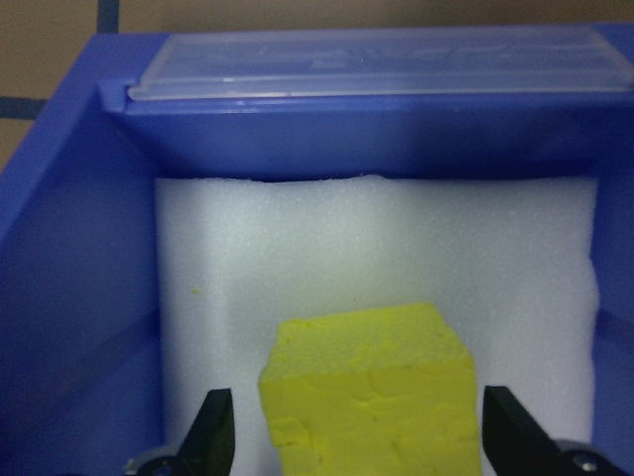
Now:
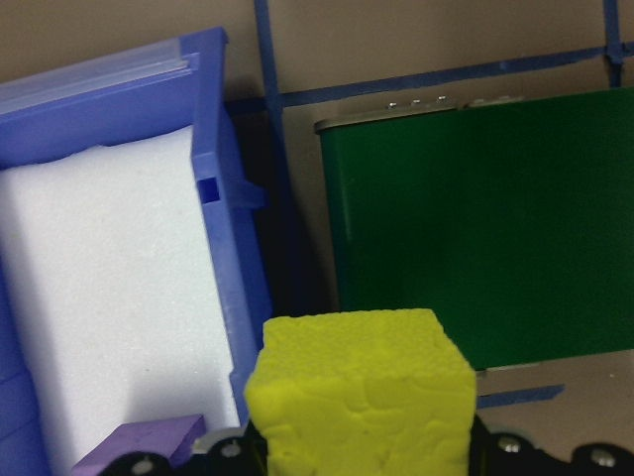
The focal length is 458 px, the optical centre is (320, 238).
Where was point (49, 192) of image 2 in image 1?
[273, 235]
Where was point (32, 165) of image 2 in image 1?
[251, 180]
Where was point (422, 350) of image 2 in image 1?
moved
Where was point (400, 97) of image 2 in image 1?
out of view
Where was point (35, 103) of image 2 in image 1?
[338, 91]
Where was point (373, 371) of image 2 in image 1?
moved
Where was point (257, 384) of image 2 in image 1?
moved
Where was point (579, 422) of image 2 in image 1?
out of view
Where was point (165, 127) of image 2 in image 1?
[499, 168]
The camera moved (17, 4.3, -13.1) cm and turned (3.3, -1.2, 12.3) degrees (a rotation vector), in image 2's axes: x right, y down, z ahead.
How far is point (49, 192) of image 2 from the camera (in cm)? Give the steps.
In image 1: (273, 235)
Lens distortion: small
Corrected for the turn = (273, 235) rotated by (-3.3, 1.2, -12.3) degrees = (286, 270)
Parallax in x = 286 − 49 = 237 px
Pixels from centre = 286 − 320 = -34 px
Depth = (focal length × move right − pixels from centre × move ahead) / parallax = (458 × 17 − (-34) × (-13.1)) / 237 = (7786 − 445.4) / 237 = 7340.6 / 237 = 31.0 cm
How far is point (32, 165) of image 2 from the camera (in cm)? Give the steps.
In image 1: (251, 180)
Lens distortion: small
Corrected for the turn = (251, 180) rotated by (-3.3, 1.2, -12.3) degrees = (253, 221)
Parallax in x = 253 − 32 = 221 px
Pixels from centre = 253 − 320 = -67 px
Depth = (focal length × move right − pixels from centre × move ahead) / parallax = (458 × 17 − (-67) × (-13.1)) / 221 = (7786 − 877.7) / 221 = 6908.3 / 221 = 31.3 cm
